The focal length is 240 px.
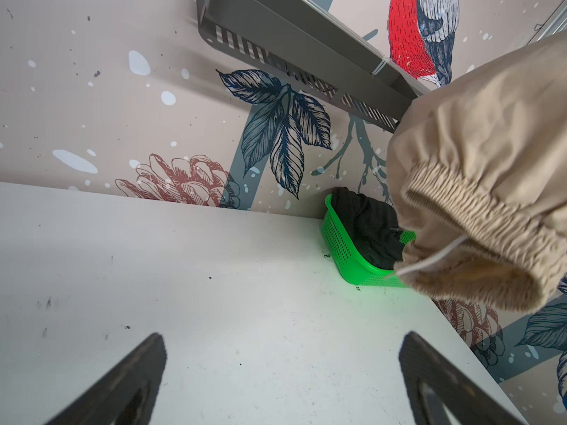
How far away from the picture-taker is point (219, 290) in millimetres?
432

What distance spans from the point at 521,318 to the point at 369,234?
0.408 m

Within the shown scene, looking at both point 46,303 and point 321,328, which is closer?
point 46,303

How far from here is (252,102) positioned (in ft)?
1.583

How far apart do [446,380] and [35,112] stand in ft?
1.824

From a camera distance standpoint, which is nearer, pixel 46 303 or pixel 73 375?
pixel 73 375

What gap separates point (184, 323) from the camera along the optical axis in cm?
36.5

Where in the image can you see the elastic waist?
[476,210]

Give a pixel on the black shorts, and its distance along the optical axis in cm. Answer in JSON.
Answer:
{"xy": [366, 224], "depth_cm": 71.3}

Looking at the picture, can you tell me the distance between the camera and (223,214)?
1.902ft

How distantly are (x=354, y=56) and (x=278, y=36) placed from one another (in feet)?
0.765

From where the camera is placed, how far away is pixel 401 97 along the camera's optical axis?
389 mm

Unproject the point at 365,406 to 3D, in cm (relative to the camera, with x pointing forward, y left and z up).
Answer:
(40.3, -13.5, -29.9)

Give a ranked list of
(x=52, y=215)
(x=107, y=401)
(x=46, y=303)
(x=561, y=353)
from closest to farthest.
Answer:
(x=107, y=401) < (x=46, y=303) < (x=52, y=215) < (x=561, y=353)

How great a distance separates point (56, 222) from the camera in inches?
15.07

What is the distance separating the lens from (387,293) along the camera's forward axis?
0.655 metres

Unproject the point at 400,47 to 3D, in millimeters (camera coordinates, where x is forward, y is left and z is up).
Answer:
(523, -260, 341)

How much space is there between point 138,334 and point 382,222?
0.656 metres

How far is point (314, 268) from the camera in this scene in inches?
23.28
